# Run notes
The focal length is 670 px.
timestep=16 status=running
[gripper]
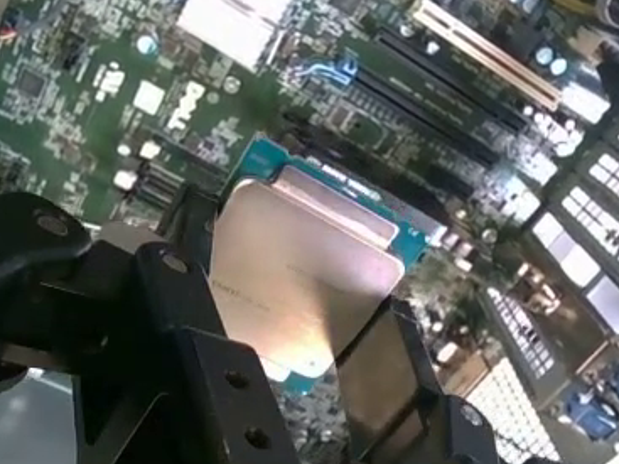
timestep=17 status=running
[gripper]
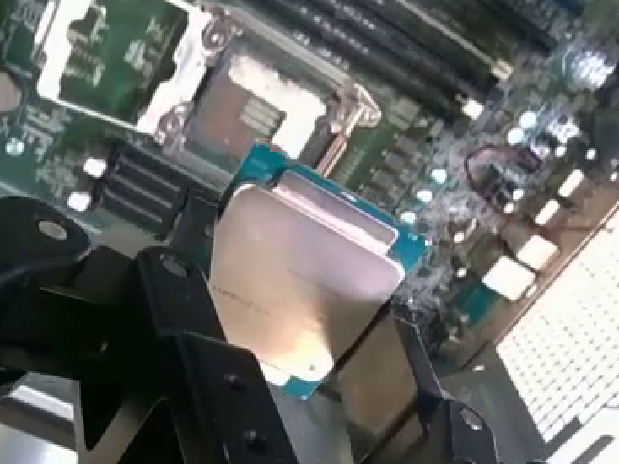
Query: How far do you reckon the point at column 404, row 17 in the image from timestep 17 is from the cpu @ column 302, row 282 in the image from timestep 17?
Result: 21.1cm.
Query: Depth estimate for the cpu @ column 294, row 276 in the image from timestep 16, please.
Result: 14.1cm.
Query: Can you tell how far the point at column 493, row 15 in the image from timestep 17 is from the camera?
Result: 32.1cm.
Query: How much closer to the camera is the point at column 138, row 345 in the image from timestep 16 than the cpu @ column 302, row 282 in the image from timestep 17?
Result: 4.2cm.
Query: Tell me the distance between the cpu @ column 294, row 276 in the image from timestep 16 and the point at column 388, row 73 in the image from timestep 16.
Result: 22.3cm.
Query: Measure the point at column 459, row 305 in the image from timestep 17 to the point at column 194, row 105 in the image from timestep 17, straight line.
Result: 18.4cm.
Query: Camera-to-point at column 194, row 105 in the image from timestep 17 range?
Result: 32.6cm.
